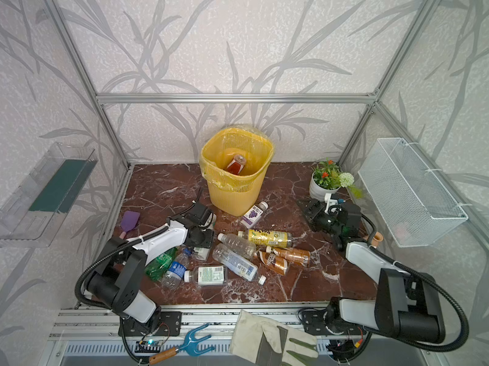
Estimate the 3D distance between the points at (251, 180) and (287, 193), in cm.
37.0
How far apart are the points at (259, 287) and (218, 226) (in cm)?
29.9
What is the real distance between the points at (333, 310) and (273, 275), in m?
0.233
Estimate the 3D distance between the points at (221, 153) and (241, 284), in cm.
54.7
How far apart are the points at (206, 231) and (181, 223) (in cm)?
19.6
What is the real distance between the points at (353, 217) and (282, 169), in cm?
57.3
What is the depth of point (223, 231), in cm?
97.3
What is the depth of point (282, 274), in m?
0.822
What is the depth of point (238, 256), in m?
0.845
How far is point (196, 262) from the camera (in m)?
0.886
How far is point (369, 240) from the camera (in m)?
0.636
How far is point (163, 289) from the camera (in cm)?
82.4
